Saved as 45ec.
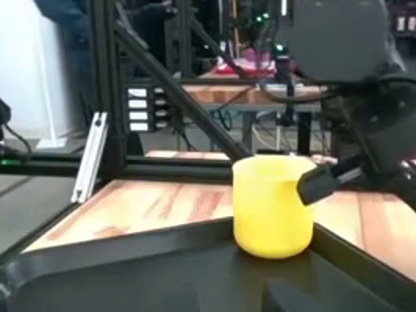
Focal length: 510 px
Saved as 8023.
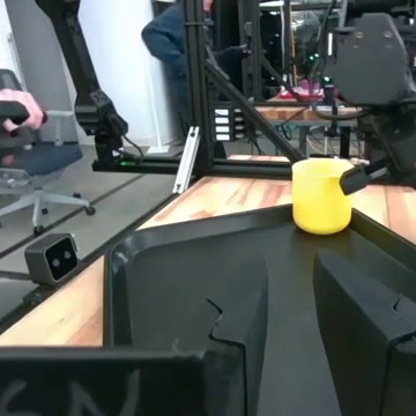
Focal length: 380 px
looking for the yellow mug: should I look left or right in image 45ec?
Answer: right
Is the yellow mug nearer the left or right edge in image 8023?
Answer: right
